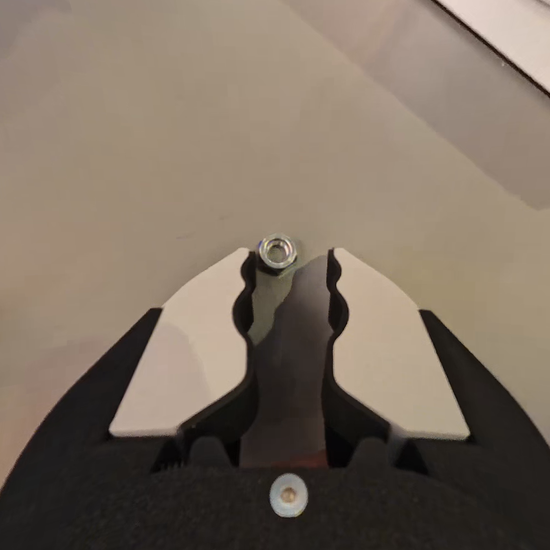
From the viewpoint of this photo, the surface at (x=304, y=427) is 13 cm away.
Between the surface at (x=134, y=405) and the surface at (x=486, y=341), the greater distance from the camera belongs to the surface at (x=486, y=341).
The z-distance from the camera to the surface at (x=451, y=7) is 17 cm.
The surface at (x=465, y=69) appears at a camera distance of 17 cm.
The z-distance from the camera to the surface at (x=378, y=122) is 16 cm.
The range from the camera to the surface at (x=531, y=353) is 14 cm.
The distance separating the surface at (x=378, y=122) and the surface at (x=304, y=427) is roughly 15 cm.
